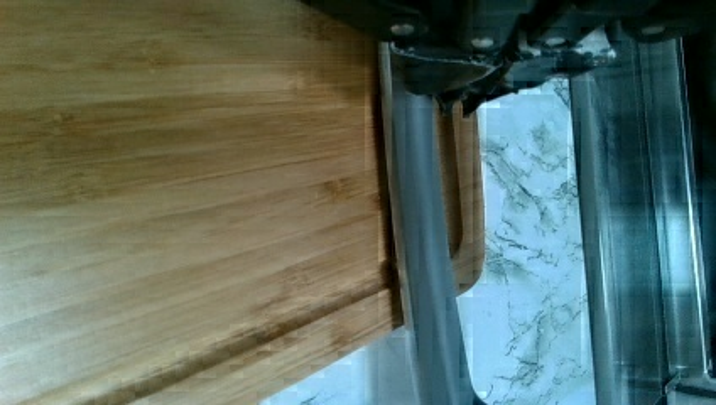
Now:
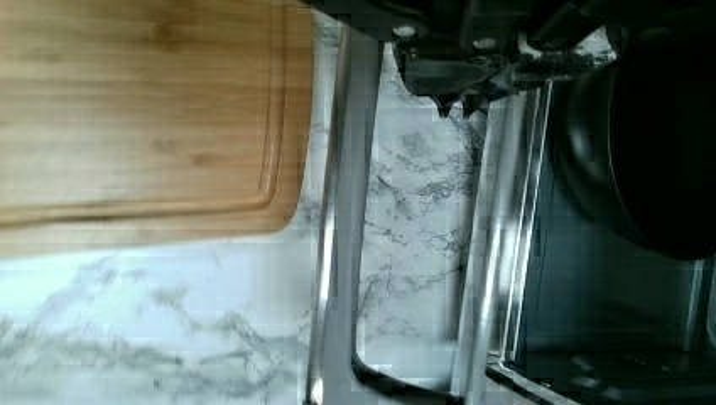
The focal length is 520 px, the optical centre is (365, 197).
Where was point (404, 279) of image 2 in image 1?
[563, 308]
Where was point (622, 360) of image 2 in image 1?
out of view
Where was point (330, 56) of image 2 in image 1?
hidden
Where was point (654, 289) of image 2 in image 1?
out of view
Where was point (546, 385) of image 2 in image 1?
out of view
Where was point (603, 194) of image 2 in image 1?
out of view
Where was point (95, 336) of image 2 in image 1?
out of view
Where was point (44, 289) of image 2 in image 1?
out of view
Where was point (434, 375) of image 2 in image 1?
out of view
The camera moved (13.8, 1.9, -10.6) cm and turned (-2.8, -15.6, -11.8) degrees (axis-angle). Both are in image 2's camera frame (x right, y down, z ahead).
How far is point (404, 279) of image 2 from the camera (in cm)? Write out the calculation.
Same point in image 1: (563, 308)
Lens distortion: small
With the camera's turn undone = (563, 308) rotated by (2.8, 15.6, 11.8) degrees = (714, 356)
Disparity in x = 714 - 404 = 310 px
Pixels from centre = 714 - 365 = 349 px
Depth = (focal length × move right - pixels from centre × move ahead) / disparity = (520 × 13.8 - 349 × (-10.6)) / 310 = (7176 - (-3699.4)) / 310 = 10875.4 / 310 = 35.1 cm
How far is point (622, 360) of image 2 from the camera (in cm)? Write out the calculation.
Same point in image 1: out of view, so can't triangulate
Depth ≈ 37.1 cm
